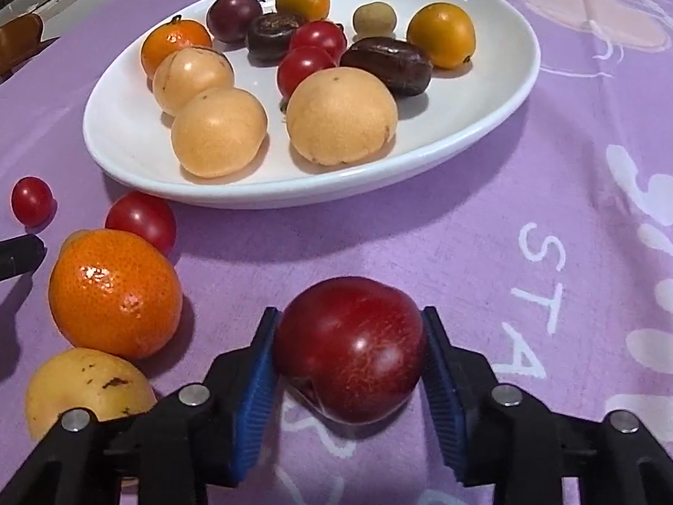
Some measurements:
If I exchange the positions of the dark red plum @ column 349, row 346 and the yellow fruit @ column 90, row 392, which way does the yellow fruit @ column 90, row 392 travel in this photo, right or left?
Answer:
Right
If the dark red plum @ column 349, row 346 should be pushed toward the yellow fruit @ column 90, row 392, do the fingers go on its left or right side in the camera image?
Answer:
Right
To centre the white oval plate @ column 507, row 96, which direction would be productive to pan, right or left?
Answer:
Right
